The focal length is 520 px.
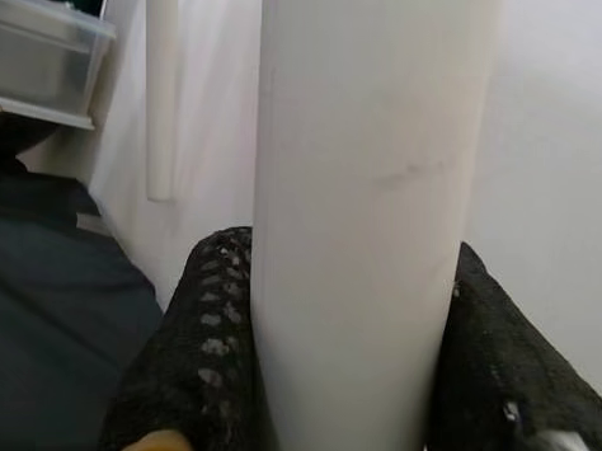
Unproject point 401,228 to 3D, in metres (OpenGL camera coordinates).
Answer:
(0.012, 0.000, -0.061)

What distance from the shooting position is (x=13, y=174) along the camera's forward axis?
691 millimetres

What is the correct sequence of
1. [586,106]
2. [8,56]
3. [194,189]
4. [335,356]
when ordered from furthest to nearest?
[8,56] → [194,189] → [586,106] → [335,356]

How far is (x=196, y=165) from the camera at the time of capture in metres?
0.523

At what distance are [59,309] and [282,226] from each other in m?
0.433

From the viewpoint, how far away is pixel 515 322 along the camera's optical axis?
6.5 centimetres

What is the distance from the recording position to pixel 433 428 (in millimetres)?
71

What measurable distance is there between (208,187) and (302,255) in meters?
0.450

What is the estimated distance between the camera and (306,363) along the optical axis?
66 mm

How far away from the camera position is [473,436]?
6.2 centimetres

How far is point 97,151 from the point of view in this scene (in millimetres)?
716

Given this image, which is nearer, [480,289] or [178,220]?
[480,289]

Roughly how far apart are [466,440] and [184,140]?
0.518m

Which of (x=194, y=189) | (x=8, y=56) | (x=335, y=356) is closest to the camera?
(x=335, y=356)

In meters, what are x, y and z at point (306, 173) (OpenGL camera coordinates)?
(0.001, 0.006, -0.061)

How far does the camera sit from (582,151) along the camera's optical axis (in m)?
0.260

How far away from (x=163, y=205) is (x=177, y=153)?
5.9cm

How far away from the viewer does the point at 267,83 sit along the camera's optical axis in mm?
64

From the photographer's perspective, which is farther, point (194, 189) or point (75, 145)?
point (75, 145)

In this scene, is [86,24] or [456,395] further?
[86,24]

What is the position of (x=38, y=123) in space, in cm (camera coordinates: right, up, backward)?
(-39.6, 15.3, -75.5)
